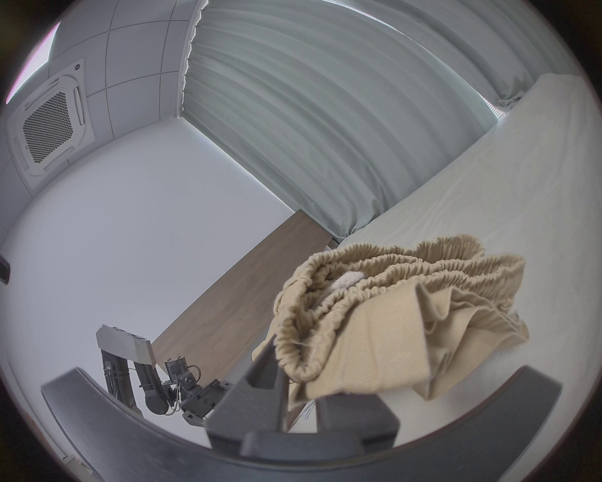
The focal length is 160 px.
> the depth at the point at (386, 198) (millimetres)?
1026 millimetres
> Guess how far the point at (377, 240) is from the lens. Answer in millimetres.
807 millimetres
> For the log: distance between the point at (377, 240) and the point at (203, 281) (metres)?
1.047 metres
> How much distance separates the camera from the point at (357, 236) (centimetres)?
114.8 centimetres
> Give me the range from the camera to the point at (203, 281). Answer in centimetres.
91.1 centimetres
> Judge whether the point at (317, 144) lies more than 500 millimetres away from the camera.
yes
